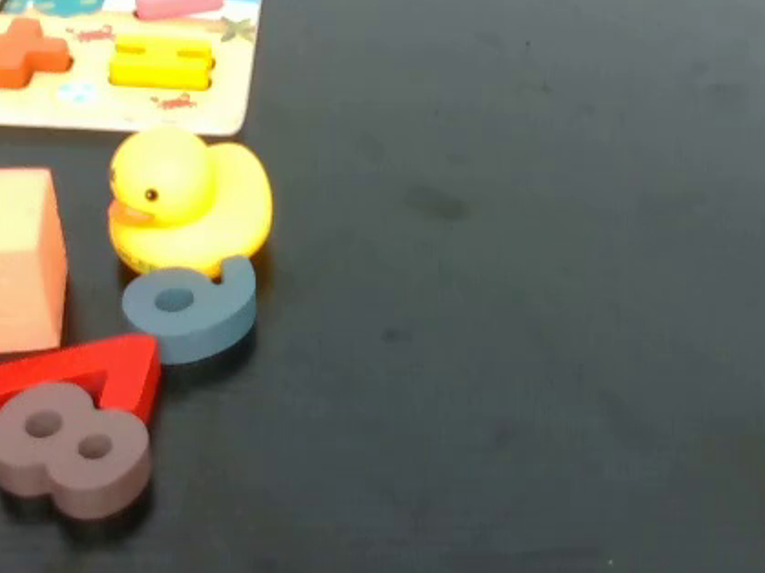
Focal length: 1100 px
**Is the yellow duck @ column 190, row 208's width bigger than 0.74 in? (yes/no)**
yes

